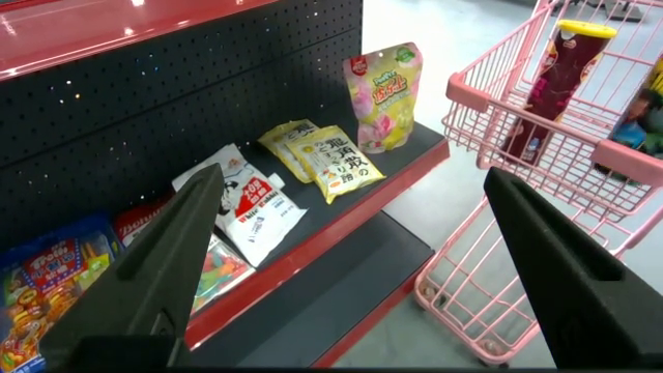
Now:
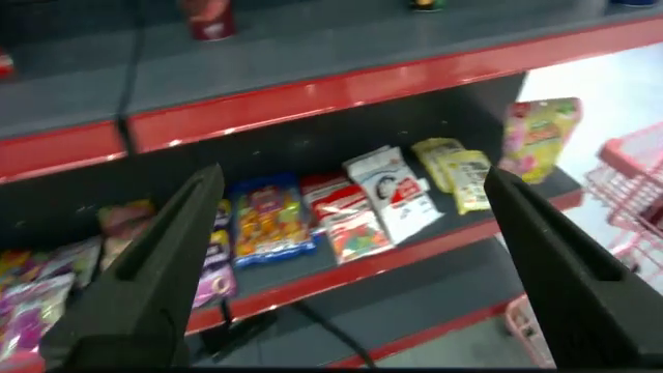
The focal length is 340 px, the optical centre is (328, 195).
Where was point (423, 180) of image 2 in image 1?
[274, 176]
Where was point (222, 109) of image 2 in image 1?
out of view
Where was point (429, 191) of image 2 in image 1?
[283, 187]
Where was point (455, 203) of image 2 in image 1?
[321, 192]
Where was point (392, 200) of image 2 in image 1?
[238, 211]
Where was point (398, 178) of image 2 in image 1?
[242, 182]
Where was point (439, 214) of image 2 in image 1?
[302, 212]
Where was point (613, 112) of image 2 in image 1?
[456, 68]
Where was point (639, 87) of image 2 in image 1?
[469, 44]
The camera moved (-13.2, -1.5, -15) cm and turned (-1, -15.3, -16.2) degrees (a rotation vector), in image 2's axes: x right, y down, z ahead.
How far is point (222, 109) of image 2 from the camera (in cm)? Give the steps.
Match in image 1: out of view, so can't triangulate
Depth ≈ 36.6 cm
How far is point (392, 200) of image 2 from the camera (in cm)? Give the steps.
Match in image 1: (238, 211)
Lens distortion: small
Without the rotation = (238, 211) rotated by (1, 15.3, 16.2) degrees = (330, 192)
Disparity in x = 330 − 392 = -62 px
Pixels from centre = 330 − 328 = 2 px
Depth = (focal length × move right − pixels from centre × move ahead) / disparity = (340 × (-13.2) − 2 × (-15)) / (-62) = (-4488 − (-30)) / (-62) = -4458 / (-62) = 71.9 cm
